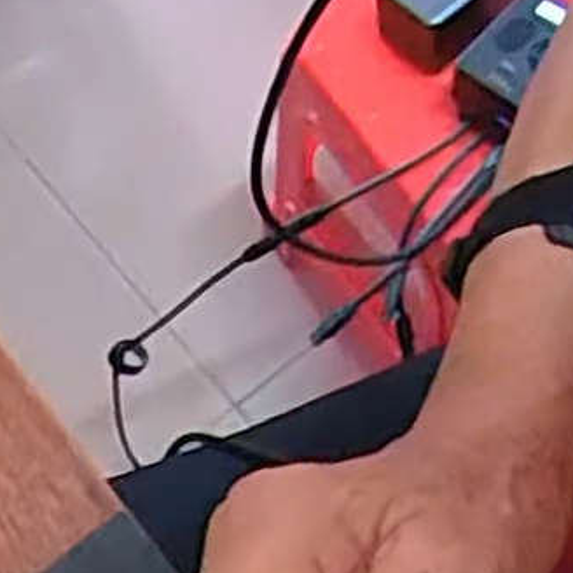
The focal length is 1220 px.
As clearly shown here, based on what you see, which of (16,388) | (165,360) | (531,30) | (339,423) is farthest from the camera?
(165,360)

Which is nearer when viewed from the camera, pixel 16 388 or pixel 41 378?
pixel 16 388

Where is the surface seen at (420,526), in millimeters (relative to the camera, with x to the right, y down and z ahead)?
(28, 50, 252)

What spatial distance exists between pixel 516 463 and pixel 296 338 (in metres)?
0.658

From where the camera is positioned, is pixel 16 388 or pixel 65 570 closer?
pixel 65 570

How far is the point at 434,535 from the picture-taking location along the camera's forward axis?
25.1cm

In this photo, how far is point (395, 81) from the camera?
75.5 centimetres

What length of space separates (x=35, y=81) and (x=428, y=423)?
899 mm

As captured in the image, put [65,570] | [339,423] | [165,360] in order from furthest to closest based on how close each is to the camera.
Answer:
[165,360]
[339,423]
[65,570]

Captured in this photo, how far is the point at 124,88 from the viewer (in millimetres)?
1155

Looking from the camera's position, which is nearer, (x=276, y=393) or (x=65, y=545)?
(x=65, y=545)

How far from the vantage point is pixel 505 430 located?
0.285m

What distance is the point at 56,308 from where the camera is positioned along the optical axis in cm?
98.0

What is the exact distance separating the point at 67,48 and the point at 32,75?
0.048 metres

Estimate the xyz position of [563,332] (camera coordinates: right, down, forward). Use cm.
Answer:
(7.2, 1.2, 31.4)

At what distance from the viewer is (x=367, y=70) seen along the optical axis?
30.07 inches

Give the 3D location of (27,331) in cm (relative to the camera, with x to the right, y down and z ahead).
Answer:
(-20.5, 3.5, 97.5)

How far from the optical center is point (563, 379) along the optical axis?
0.997 ft

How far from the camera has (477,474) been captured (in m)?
0.269

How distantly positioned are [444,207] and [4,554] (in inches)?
15.18

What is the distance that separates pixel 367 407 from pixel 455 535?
30.7 cm

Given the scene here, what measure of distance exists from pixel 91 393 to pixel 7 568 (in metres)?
0.590

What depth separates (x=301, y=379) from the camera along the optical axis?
93.6cm
